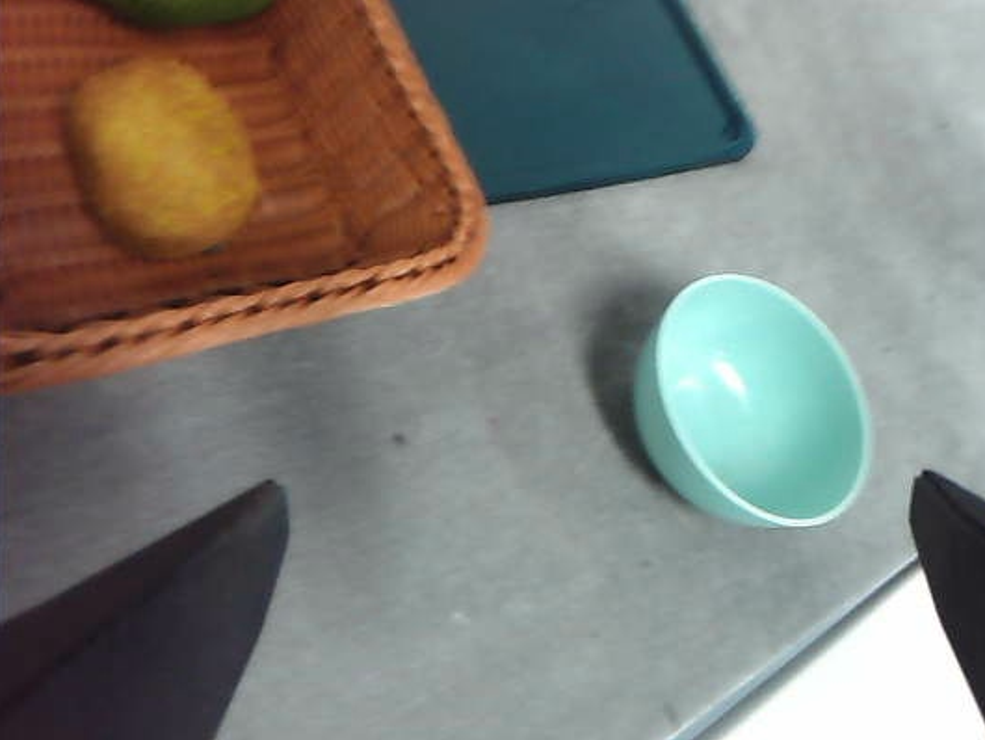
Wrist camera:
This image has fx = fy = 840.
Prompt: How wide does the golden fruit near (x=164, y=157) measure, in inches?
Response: 2.3

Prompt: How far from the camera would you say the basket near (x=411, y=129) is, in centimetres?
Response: 34.2

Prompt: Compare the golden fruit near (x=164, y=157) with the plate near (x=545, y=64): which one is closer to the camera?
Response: golden fruit

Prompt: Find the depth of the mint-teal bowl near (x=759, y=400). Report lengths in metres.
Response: 0.438

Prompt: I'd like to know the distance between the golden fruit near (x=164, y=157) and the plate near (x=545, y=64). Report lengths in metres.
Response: 0.240

